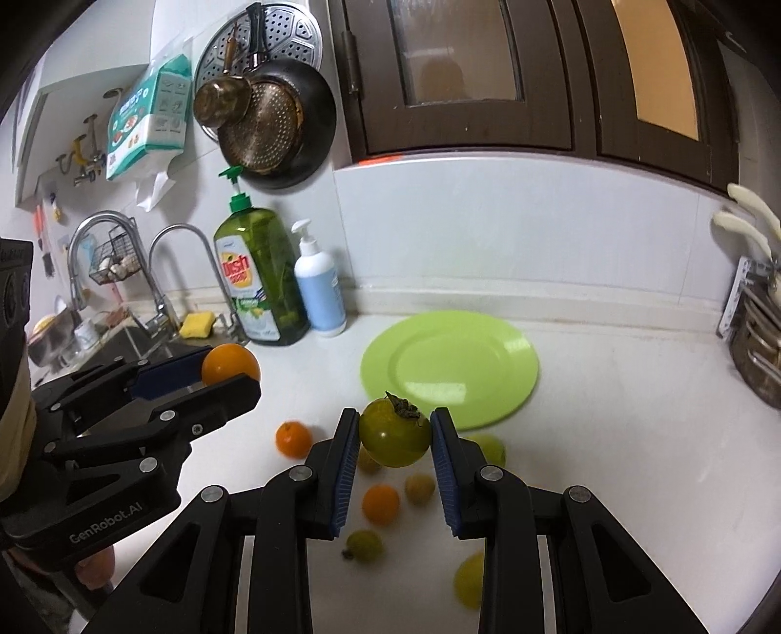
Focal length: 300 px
Estimate the distance between the camera and the green plate. Roughly is fine. 316 millimeters
Estimate the distance between the camera and the loose fruits. Roughly is fine. 216 millimeters
Estimate the distance between the camera and the green persimmon. Roughly is fine. 108 millimeters
Width of the green persimmon please. Roughly is fine. 30 millimeters
Please give distance of the green persimmon at (x=396, y=432) from the green plate at (x=518, y=386). Roughly is fine. 250 millimeters
